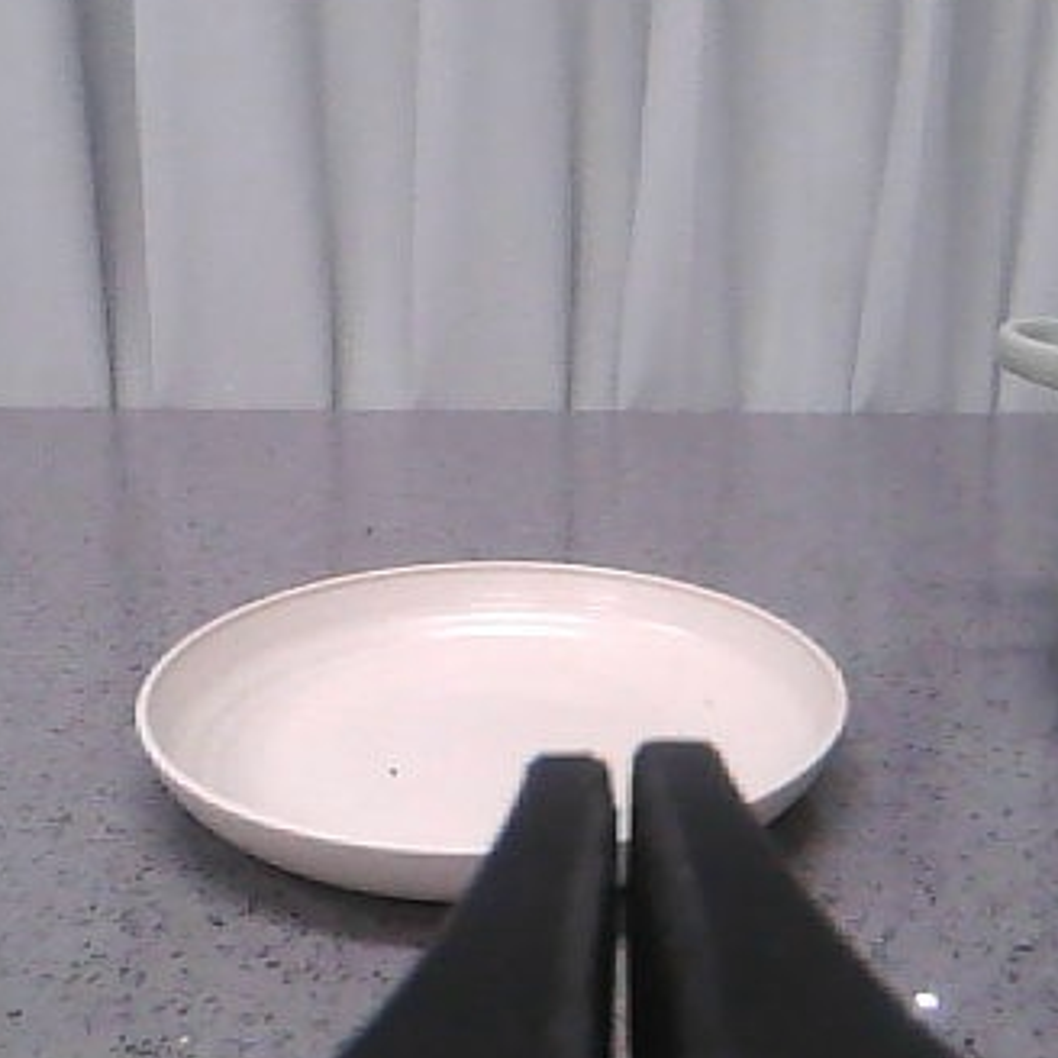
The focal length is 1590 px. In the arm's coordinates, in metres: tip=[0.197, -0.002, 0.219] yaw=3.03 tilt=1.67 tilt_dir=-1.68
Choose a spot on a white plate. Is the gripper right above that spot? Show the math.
White plate: at (495, 717)
Where the gripper would land: below the picture
Error right in the picture ~ -0.028 m
Error up in the picture ~ 0.324 m
Picture right, in the arm's axes = (cos(yaw), sin(yaw)) = (cos(3.03), sin(3.03)) = (-0.994, 0.111)
Picture up, in the arm's axes = (-sin(yaw), cos(yaw)) = (-0.111, -0.994)
Move = error right * picture right + error up * picture up = -0.028 * (-0.994, 0.111) + 0.324 * (-0.111, -0.994) = (-0.008, -0.325) m
Goal = tip + move = (0.197, -0.002) + (-0.008, -0.325) = (0.189, -0.327) m
Distance to move = sqrt((-0.008)**2 + (-0.325)**2) = 0.325 m
Lined up (within 0.02 m)? 0.325 >= 0.02, so no
